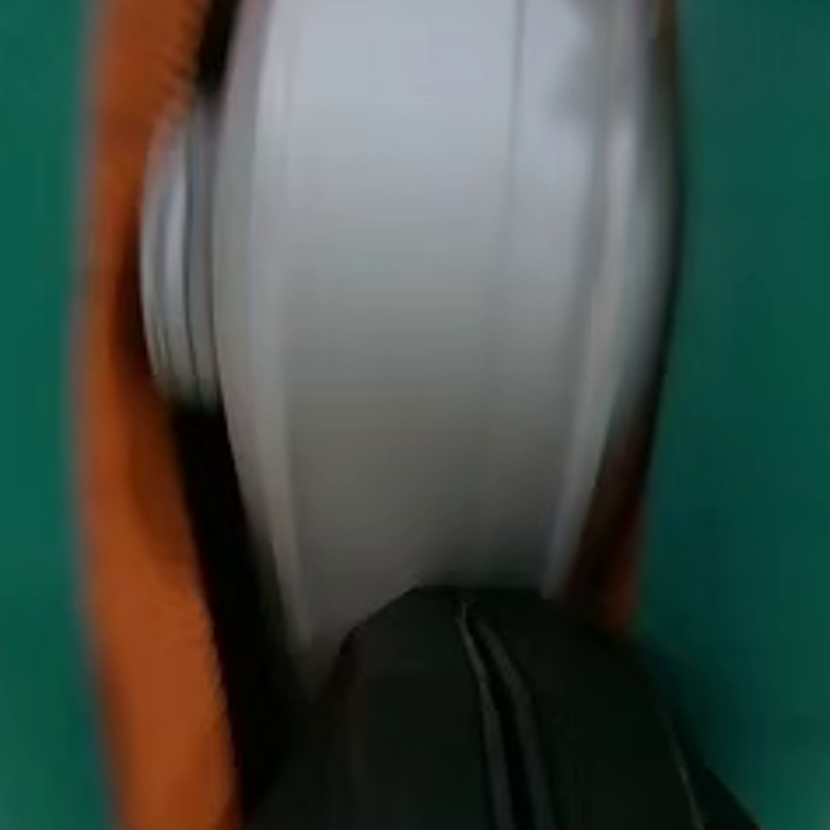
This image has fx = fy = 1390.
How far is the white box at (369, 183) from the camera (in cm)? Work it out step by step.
Real size ≈ 2.9 cm
Edge pixels: (159, 183), (670, 183)
Apparent size = 670 - 159 = 511 px
Distance = focal length × real size / apparent size = 1390 × 2.9 / 511 = 7.9 cm
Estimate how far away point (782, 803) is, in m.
0.085
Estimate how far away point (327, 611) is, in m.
0.087
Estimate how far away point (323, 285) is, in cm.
7.7
